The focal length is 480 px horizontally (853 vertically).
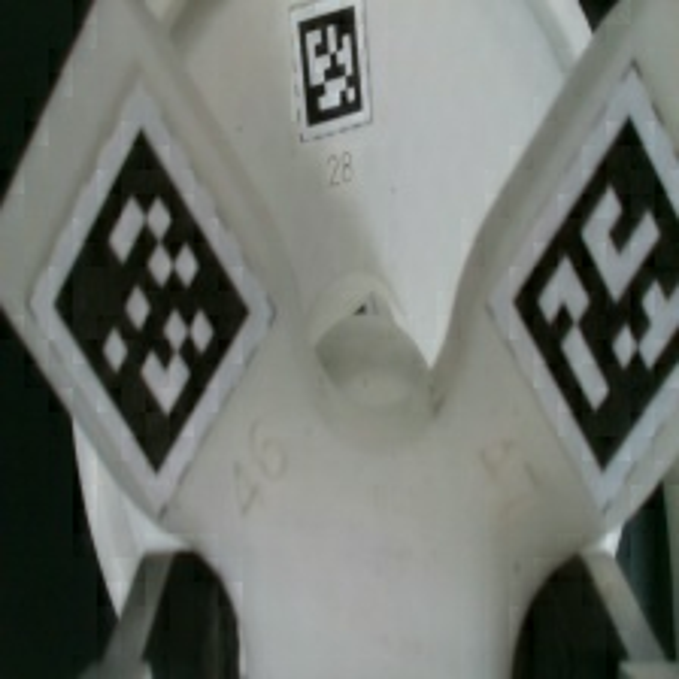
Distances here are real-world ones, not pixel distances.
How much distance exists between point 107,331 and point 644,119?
71mm

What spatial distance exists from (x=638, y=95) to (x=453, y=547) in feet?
0.136

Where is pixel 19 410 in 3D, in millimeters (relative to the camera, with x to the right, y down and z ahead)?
(-126, 17, 186)

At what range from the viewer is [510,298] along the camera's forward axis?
0.063 metres

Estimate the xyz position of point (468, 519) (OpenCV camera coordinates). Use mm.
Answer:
(18, 15, 69)

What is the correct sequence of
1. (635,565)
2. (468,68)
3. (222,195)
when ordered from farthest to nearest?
(635,565) > (468,68) > (222,195)

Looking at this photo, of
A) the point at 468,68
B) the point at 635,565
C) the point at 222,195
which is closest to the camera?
the point at 222,195

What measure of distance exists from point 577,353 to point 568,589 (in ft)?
0.072

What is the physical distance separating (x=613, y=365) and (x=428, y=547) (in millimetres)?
29

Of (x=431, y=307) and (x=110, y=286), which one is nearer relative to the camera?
(x=110, y=286)

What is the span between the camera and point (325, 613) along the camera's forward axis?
72 millimetres

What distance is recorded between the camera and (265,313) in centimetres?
6.4

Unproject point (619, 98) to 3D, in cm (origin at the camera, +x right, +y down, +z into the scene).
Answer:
(3.4, -1.7, 6.0)

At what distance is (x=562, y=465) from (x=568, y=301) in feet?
0.043

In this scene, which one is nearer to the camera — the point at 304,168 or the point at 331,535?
the point at 331,535

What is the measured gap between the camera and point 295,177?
174 mm

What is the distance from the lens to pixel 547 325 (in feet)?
0.209

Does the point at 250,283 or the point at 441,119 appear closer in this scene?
the point at 250,283

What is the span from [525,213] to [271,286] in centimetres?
3.4

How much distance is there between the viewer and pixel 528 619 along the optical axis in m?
0.074

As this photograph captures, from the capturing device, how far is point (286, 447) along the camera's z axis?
0.221 ft

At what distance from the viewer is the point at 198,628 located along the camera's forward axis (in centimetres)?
6.9

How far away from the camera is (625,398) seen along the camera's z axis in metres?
0.065
